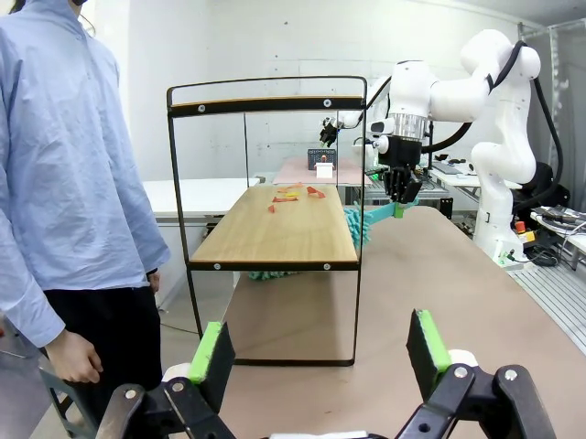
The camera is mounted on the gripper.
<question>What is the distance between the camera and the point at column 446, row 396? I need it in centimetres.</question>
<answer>7.9 cm</answer>
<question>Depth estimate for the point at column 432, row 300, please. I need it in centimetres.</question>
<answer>57.0 cm</answer>
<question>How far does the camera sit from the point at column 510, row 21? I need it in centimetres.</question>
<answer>299.9 cm</answer>
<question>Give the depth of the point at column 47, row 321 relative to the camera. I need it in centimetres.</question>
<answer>37.1 cm</answer>
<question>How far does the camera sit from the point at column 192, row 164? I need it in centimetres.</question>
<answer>280.3 cm</answer>
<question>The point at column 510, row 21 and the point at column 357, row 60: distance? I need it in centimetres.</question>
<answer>224.4 cm</answer>
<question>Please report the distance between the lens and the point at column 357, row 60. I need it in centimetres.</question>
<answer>328.6 cm</answer>
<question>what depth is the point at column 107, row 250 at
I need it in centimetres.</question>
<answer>50.0 cm</answer>
